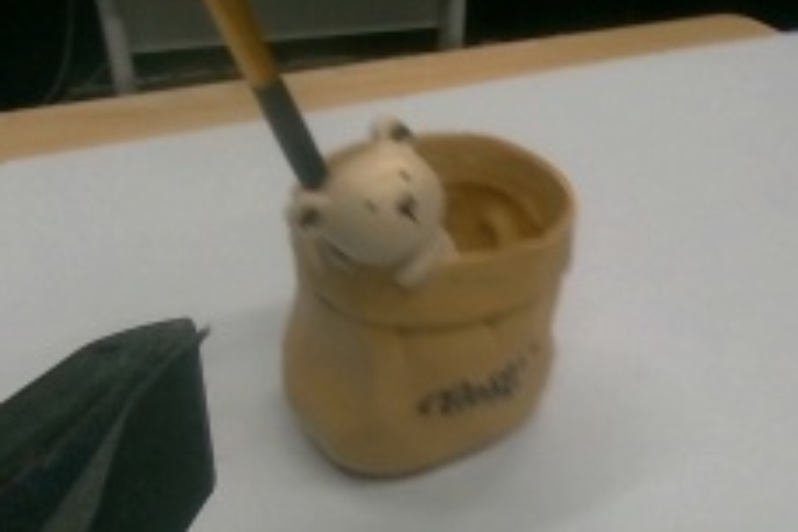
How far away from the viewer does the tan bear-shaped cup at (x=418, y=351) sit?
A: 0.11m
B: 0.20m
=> B
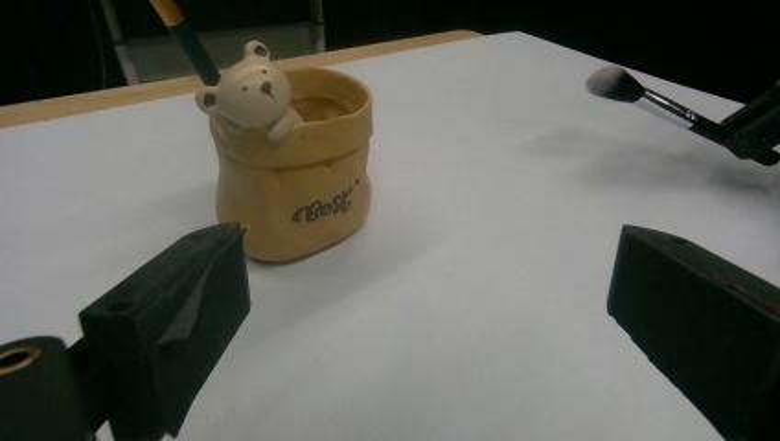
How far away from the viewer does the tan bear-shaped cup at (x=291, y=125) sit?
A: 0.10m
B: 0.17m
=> B
